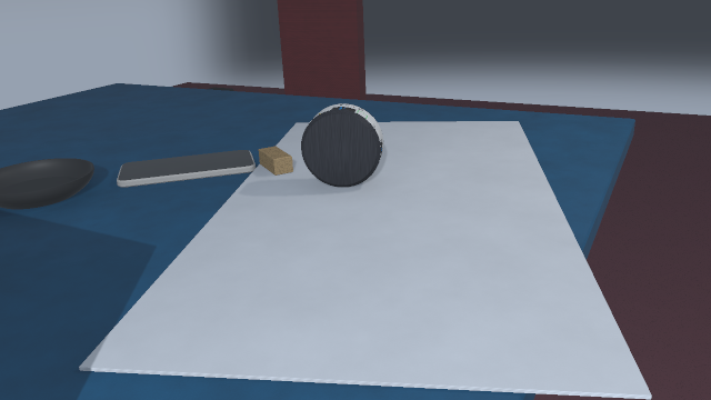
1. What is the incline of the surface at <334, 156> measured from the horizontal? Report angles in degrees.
90 degrees
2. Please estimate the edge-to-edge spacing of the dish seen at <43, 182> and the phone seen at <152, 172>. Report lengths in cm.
2.5 cm
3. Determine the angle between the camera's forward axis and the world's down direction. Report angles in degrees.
69 degrees
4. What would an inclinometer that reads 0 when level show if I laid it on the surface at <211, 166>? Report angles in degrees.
2 degrees
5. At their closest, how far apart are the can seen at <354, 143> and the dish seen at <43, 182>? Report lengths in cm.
23.5 cm
